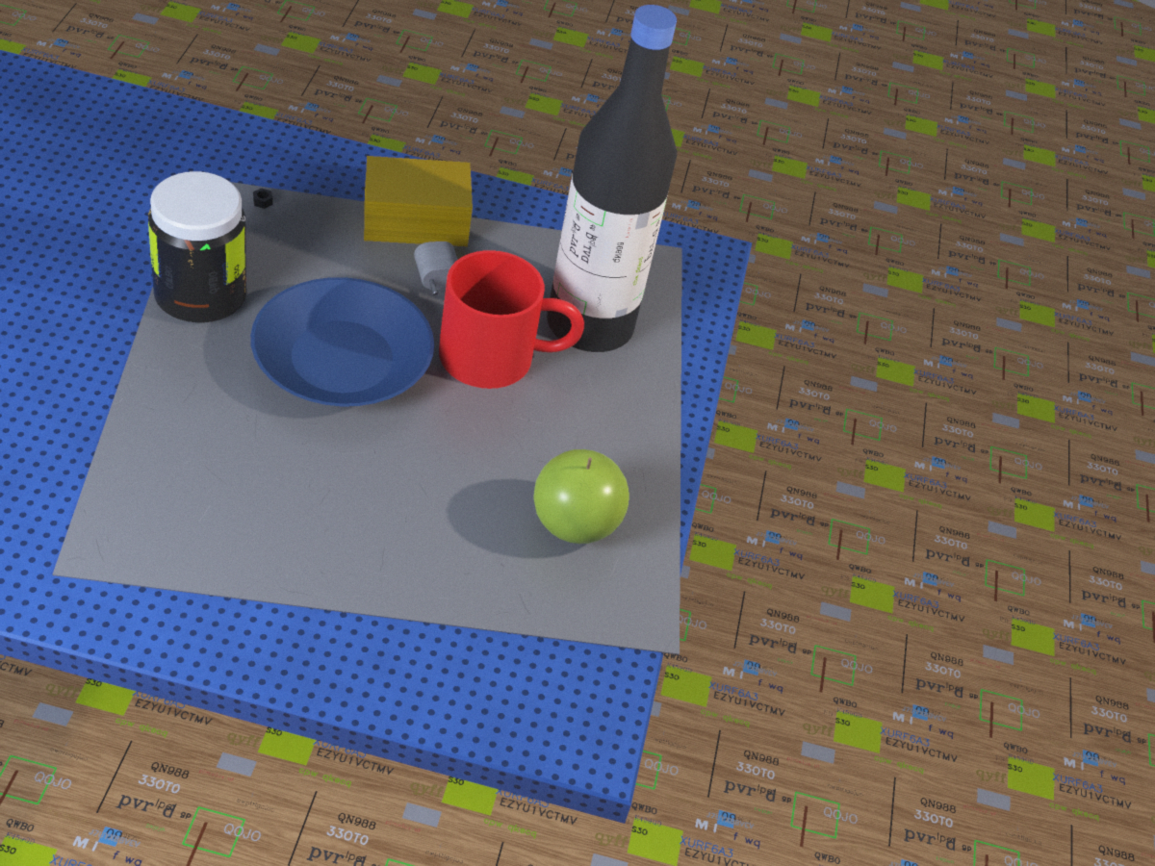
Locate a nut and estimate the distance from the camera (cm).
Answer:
(263, 198), 134.7 cm

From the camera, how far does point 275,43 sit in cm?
275.0

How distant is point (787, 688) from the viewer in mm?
1991

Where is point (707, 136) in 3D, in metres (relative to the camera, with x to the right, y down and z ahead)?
(0.232, -0.529, 2.756)

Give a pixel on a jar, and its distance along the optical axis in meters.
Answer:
(197, 246), 1.183 meters

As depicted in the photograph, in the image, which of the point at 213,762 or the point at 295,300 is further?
the point at 213,762

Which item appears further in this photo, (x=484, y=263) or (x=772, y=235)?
(x=772, y=235)

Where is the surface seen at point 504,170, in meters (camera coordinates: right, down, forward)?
(-0.123, -0.442, 2.607)

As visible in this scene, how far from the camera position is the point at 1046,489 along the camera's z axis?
90.41 inches

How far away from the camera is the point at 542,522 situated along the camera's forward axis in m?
1.135

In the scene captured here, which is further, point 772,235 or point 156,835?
point 772,235

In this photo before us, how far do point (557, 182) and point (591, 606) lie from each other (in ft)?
5.209

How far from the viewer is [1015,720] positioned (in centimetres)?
201.0

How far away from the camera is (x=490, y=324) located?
1.194 metres

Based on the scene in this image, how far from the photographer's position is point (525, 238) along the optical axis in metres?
1.376

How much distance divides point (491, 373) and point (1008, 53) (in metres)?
2.191

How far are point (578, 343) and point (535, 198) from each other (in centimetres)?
19.5

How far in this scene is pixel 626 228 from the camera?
3.913 feet

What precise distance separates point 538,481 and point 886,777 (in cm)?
97.5
